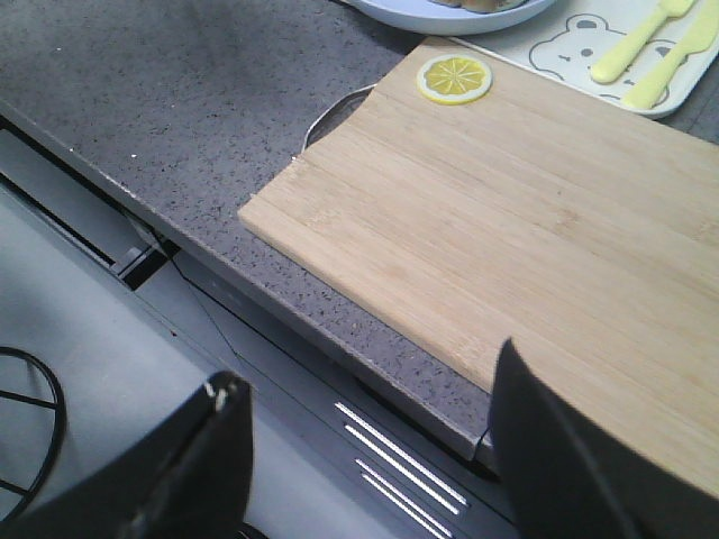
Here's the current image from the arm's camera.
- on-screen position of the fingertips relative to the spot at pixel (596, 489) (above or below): above
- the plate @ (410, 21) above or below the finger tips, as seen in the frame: above
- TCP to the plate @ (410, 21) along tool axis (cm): 39.8
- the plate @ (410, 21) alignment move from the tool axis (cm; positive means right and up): 3.9, 9.1
